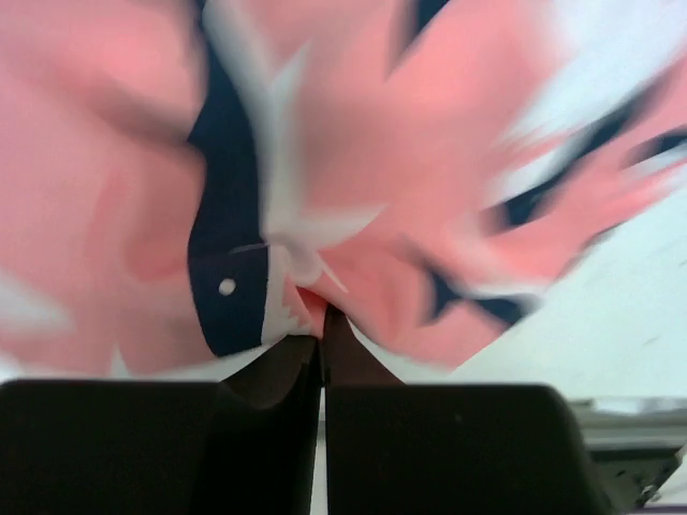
### Determine whether the spot at 134,297 is located at a distance greater than 0.3 metres from the camera. Return JSON.
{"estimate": false}

### Guess how far the spot at 333,52 is from the lens. [m] Return JSON.
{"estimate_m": 0.134}

### hey which is further back, the spot at 116,350 or the spot at 166,131
Return JSON.
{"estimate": "spot at 116,350"}

### please estimate depth for the spot at 289,135
[m] Return JSON.
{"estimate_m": 0.145}

### How far from the camera would you say the spot at 349,200 is (m)? Return JSON.
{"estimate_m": 0.159}

